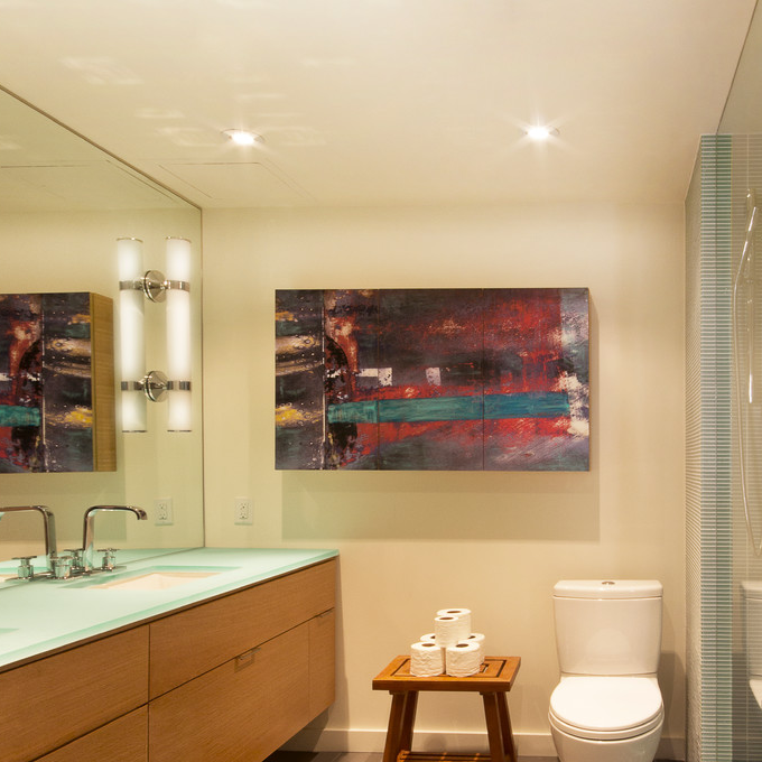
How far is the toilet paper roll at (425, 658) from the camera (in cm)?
326.2
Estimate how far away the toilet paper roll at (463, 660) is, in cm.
324.6
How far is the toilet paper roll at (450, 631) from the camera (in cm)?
333.0
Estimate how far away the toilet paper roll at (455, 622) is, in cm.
337.5
